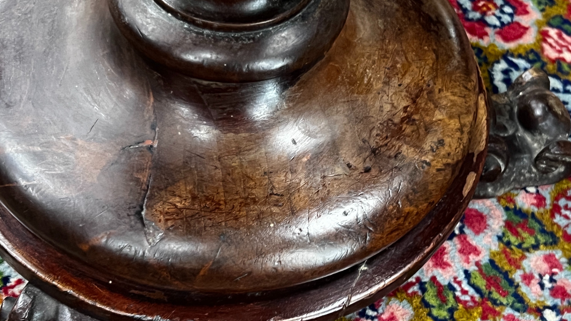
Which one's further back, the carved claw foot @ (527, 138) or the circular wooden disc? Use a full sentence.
As for the carved claw foot @ (527, 138) and the circular wooden disc, the farther away is the carved claw foot.
